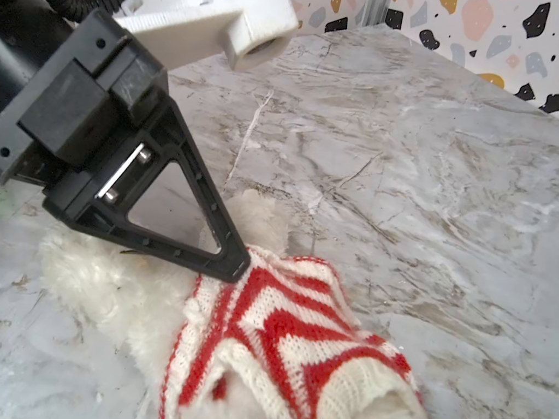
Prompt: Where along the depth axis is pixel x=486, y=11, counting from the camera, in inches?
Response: The camera is 25.8 inches from pixel x=486, y=11.

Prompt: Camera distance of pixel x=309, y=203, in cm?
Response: 37.0 centimeters or so.

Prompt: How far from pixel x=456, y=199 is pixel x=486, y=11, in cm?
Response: The distance is about 40.5 centimeters.

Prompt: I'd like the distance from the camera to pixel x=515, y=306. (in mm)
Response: 317 millimeters, roughly.

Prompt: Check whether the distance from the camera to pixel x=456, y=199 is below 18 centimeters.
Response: No

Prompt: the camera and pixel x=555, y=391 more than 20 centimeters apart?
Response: Yes

